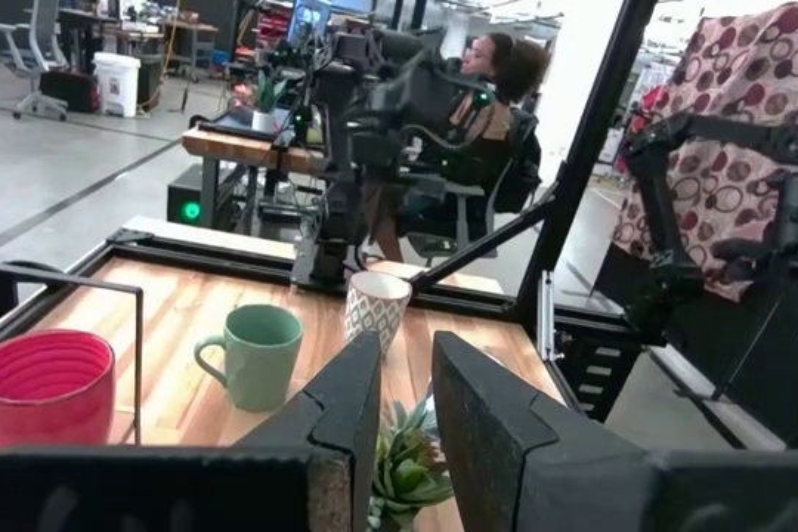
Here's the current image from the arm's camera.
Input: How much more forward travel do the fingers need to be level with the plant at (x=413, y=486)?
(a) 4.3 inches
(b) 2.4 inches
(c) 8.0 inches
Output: (c) 8.0 inches
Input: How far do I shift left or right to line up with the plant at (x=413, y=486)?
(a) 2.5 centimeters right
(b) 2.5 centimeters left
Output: (a) 2.5 centimeters right
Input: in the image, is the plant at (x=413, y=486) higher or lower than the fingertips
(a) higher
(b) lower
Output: (b) lower
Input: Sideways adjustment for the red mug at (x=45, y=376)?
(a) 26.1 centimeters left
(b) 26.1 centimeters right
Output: (a) 26.1 centimeters left
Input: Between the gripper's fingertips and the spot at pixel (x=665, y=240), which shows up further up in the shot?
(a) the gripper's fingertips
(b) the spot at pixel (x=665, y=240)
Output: (b) the spot at pixel (x=665, y=240)
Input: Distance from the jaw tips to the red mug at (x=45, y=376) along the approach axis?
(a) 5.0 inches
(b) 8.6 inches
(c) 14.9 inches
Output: (b) 8.6 inches
